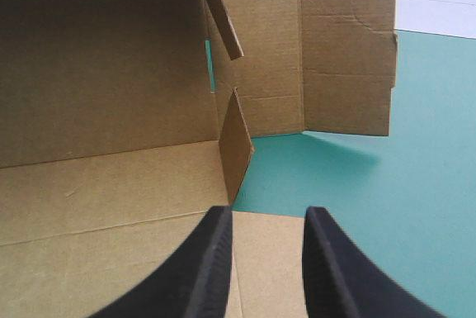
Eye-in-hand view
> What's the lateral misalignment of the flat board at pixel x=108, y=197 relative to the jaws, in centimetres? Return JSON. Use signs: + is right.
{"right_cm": -16.2}
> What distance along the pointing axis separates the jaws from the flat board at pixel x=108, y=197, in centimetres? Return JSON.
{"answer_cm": 26.8}
